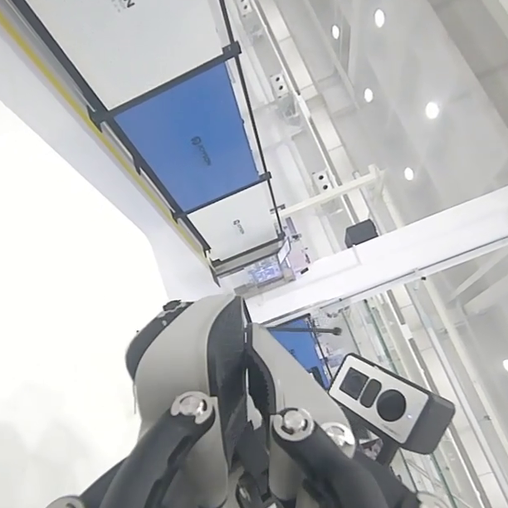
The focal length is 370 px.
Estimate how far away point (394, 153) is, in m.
4.47
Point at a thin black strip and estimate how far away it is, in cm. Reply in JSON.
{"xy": [229, 51], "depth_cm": 180.0}
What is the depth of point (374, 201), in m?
4.69
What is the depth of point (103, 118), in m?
1.95
